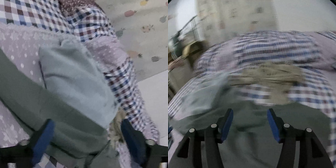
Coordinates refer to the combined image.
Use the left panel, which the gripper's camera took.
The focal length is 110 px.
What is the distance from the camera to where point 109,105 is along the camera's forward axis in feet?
1.084

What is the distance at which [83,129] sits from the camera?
213 mm

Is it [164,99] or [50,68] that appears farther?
[164,99]

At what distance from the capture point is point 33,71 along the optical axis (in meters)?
0.229

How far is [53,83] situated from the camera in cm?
22.6

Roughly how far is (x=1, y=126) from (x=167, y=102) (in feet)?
5.231

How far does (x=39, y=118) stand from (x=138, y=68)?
3.970ft

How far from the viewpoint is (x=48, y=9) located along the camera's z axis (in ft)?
1.305

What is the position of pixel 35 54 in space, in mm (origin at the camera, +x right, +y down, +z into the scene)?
(-124, -78, 254)

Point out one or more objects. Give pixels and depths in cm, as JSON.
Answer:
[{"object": "folded pale blue cloth", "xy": [74, 82], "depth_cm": 23.3}, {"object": "long grey-green garment", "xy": [21, 82], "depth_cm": 15.5}, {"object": "fruit-print sheet", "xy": [159, 22], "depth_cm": 86.5}]

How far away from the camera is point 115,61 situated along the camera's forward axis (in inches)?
26.04

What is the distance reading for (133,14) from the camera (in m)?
0.936

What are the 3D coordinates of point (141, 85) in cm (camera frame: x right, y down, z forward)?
(68.4, 0.8, 116.4)

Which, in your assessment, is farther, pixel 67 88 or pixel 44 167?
pixel 67 88

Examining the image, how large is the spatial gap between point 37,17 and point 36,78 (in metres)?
0.224

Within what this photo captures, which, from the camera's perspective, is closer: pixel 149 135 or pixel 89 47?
pixel 89 47

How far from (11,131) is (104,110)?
8.52 inches

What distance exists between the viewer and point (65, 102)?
209 mm
